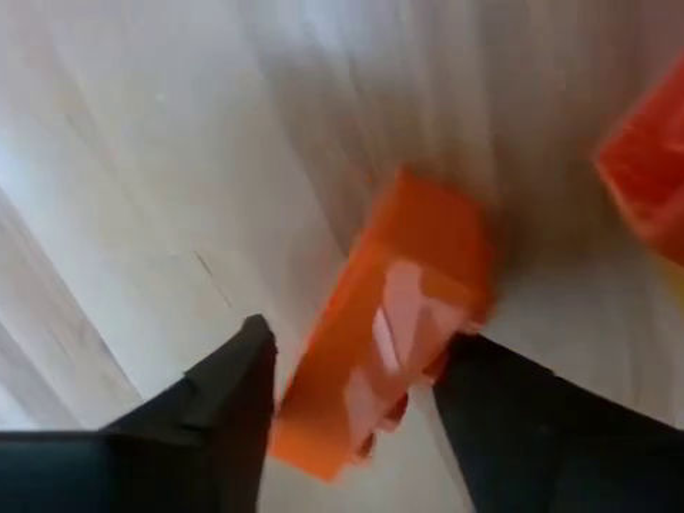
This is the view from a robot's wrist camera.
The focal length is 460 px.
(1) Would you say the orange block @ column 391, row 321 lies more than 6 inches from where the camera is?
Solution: no
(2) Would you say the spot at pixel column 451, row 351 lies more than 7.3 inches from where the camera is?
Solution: no
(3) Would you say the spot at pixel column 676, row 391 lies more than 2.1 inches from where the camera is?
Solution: yes
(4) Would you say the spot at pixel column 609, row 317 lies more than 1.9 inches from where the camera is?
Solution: yes
